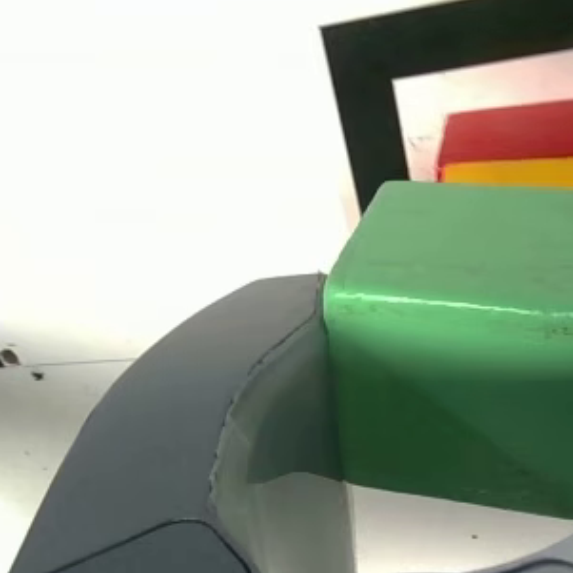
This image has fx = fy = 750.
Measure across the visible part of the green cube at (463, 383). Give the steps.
True size: about 5.0 cm
Opposite edges: (456, 500), (477, 184)
Size in pixels = sqrt((477 - 456)^2 + (500 - 184)^2) = 317 px
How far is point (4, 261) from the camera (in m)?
0.284
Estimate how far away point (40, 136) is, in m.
0.249
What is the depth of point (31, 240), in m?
0.275
